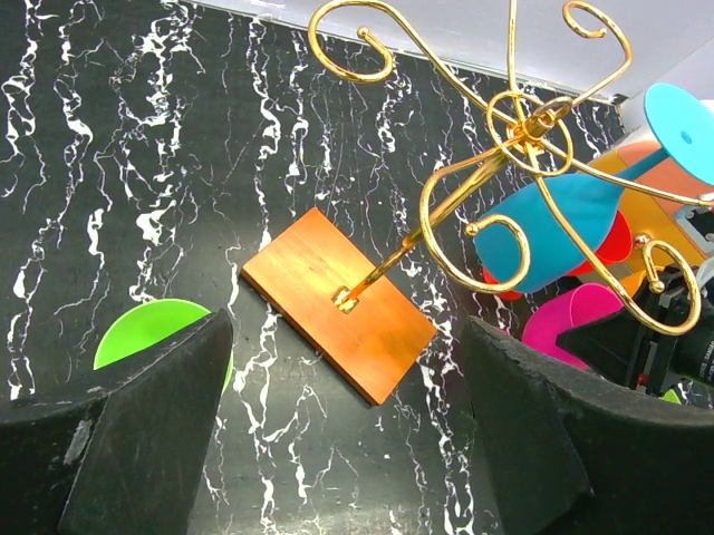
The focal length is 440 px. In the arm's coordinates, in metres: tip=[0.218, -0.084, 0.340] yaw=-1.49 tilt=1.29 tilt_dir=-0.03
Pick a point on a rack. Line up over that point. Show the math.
Rack: at (513, 124)
Where the gripper would land: (228, 407)
Offset right in the picture ≈ 0.103 m
Offset up in the picture ≈ 0.126 m
Picture right, in the arm's axes = (cos(yaw), sin(yaw)) = (cos(-1.49), sin(-1.49)) = (0.081, -0.997)
Picture up, in the arm's axes = (-sin(yaw), cos(yaw)) = (0.997, 0.081)
Move = offset right × picture right + offset up × picture up = 0.103 × (0.081, -0.997) + 0.126 × (0.997, 0.081) = (0.134, -0.092) m
New position = tip + move = (0.218, -0.084) + (0.134, -0.092) = (0.352, -0.176) m
Length of the move = √(0.134² + (-0.092)²) = 0.163 m
Lined up before the move (within 0.02 m)? 0.163 ≥ 0.02, so no
